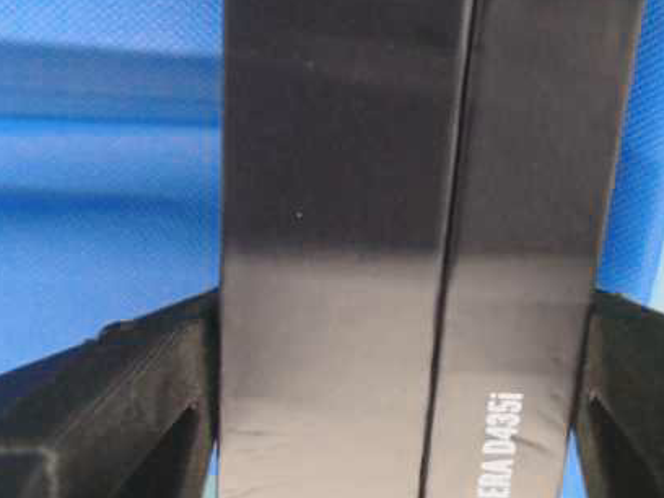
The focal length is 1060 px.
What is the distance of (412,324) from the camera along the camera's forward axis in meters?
0.142

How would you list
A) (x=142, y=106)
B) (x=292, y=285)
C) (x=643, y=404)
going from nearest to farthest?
(x=643, y=404)
(x=292, y=285)
(x=142, y=106)

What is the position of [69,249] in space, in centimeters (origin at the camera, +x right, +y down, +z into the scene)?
(-5.9, 0.0, 24.3)

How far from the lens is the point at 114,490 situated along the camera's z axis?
117 mm

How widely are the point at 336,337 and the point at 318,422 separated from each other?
0.014 metres

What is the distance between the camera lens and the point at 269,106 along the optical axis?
129mm

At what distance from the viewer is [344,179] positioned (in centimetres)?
13.4

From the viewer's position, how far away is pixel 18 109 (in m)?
0.231

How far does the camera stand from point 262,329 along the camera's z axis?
0.468 ft

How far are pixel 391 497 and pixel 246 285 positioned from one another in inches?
1.57

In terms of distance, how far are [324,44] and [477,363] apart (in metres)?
0.049

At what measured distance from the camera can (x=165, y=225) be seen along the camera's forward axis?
0.788 ft

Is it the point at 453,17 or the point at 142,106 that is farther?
the point at 142,106

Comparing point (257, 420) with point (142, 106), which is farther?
point (142, 106)

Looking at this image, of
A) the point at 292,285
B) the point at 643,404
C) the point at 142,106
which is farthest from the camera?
the point at 142,106

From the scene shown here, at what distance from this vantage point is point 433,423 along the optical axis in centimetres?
14.9

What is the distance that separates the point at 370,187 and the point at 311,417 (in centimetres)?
3.6

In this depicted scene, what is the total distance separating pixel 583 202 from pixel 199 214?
0.121m

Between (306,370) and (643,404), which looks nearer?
(643,404)

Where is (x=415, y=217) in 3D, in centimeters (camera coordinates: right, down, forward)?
(1.1, -0.4, 13.6)

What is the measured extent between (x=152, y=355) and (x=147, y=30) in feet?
0.373

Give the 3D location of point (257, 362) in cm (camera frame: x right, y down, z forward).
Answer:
(-1.0, 1.5, 14.5)

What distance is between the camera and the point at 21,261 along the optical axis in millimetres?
244
